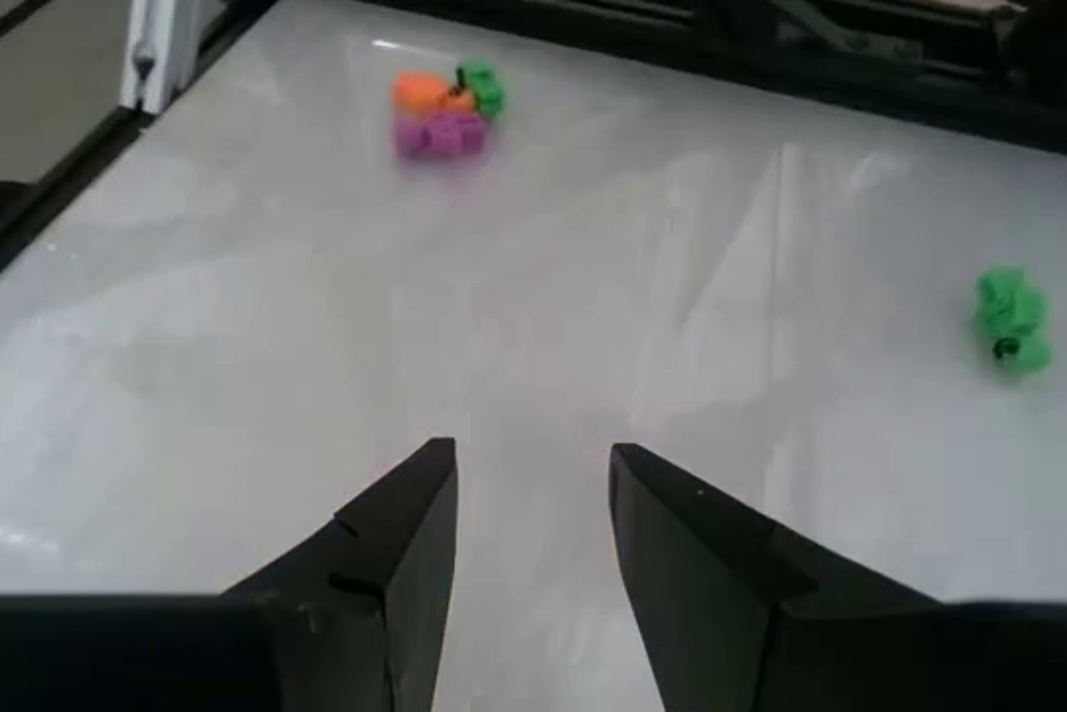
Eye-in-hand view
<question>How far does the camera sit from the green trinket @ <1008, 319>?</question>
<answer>20.4 cm</answer>
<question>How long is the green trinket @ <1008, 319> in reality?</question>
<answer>3.6 cm</answer>
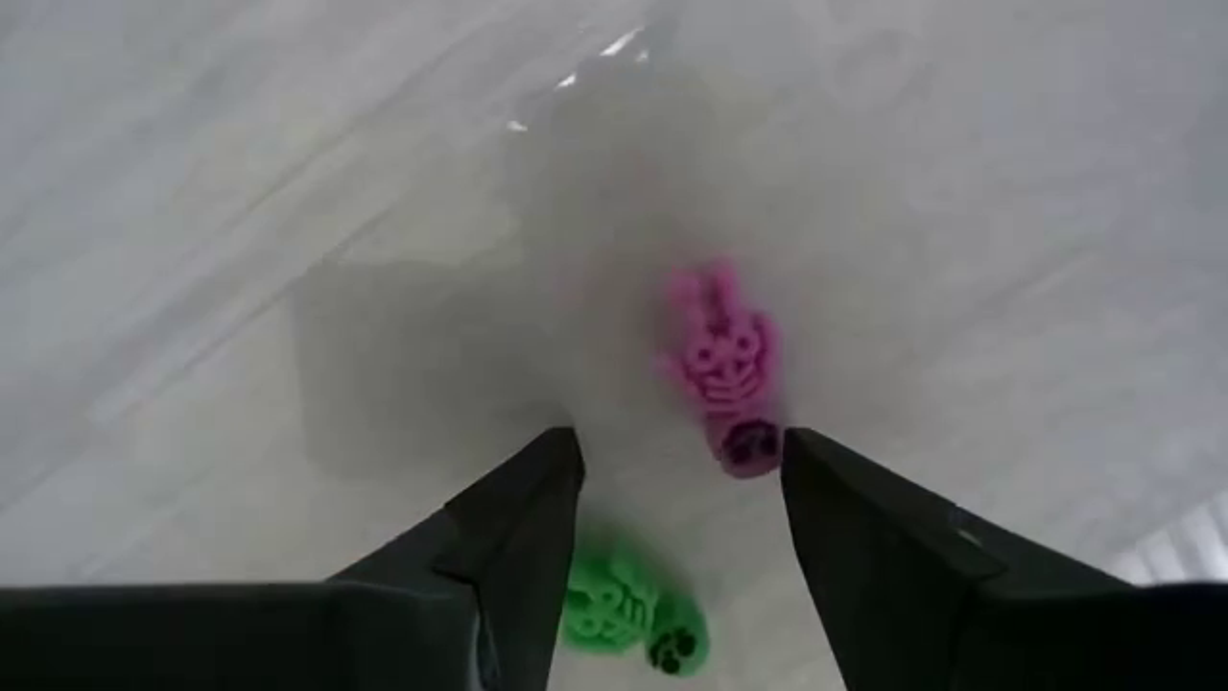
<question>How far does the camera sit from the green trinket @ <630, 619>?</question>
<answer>10.5 cm</answer>
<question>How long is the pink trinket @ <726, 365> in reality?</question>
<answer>3.5 cm</answer>
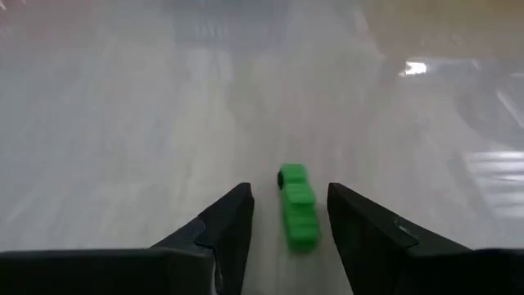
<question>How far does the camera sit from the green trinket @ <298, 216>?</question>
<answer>10.3 cm</answer>
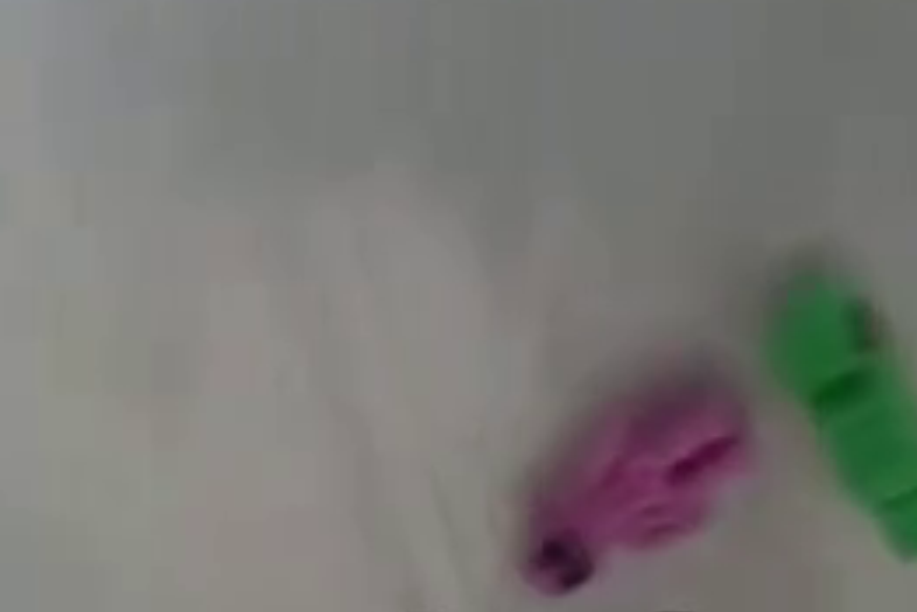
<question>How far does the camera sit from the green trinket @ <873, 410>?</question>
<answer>12.1 cm</answer>
